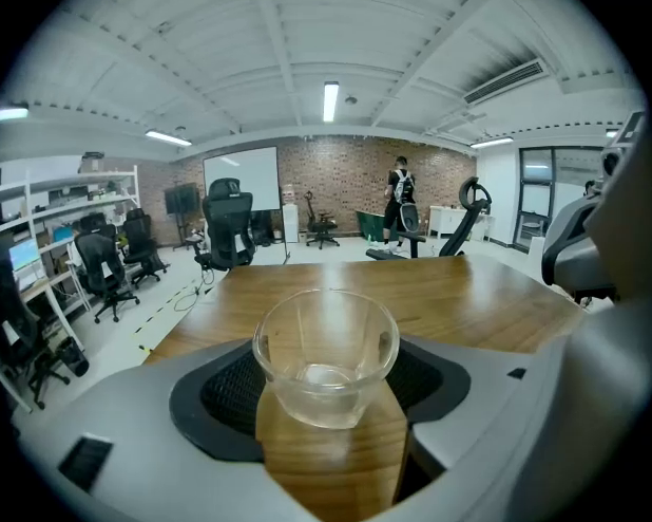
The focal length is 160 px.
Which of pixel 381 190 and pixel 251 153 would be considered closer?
pixel 251 153

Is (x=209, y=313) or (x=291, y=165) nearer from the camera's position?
(x=209, y=313)

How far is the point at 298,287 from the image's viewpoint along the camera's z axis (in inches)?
15.20

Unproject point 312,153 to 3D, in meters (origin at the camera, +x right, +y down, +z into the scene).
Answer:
(-0.305, -2.510, 3.273)

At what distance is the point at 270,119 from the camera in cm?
278.5

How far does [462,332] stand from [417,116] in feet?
14.433

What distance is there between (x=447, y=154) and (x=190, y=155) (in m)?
7.102

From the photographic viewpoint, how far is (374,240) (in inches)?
133.45

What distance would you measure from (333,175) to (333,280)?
12.137 ft

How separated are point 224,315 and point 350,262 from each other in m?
0.386

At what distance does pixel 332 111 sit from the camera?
2110 millimetres

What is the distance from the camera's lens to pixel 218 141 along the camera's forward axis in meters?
2.898

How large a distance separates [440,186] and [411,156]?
3.867 ft

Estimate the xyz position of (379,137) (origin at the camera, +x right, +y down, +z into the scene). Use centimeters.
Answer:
(132.6, -301.4, 319.1)

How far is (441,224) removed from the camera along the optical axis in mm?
3624

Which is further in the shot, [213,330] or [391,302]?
[391,302]

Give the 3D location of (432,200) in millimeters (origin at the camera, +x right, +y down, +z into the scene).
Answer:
(2932, -1647, 3745)

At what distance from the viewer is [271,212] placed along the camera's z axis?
358.9cm

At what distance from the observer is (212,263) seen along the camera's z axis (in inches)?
48.85

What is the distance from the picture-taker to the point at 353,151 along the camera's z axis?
10.823 ft

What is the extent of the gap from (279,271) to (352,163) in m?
3.840

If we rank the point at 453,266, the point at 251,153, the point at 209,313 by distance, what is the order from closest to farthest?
the point at 209,313
the point at 453,266
the point at 251,153

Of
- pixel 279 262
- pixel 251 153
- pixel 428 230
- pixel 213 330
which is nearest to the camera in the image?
pixel 213 330
